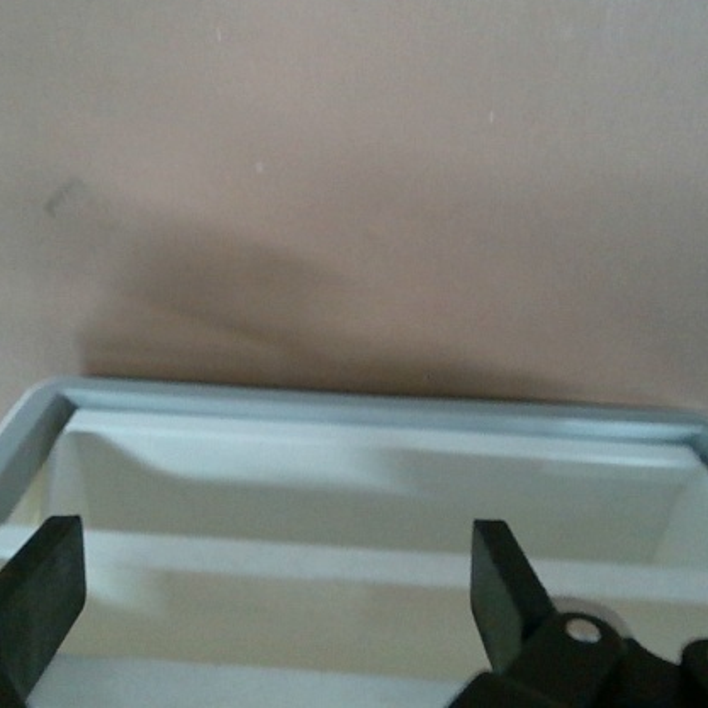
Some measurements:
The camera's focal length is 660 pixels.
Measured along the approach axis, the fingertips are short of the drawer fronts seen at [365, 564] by 3.1 centimeters.
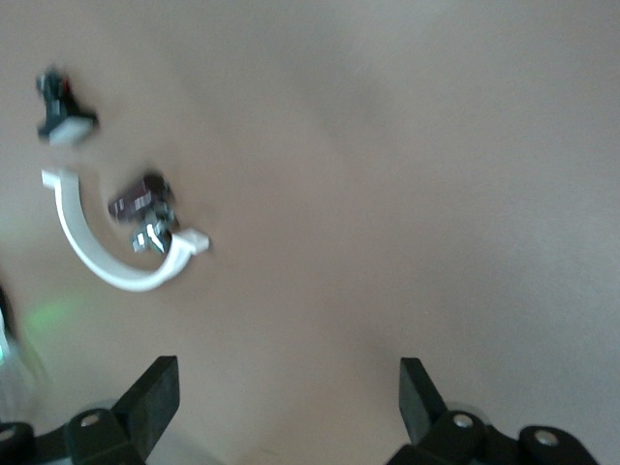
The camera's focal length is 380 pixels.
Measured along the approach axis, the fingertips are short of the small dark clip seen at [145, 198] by 19.6 centimeters.
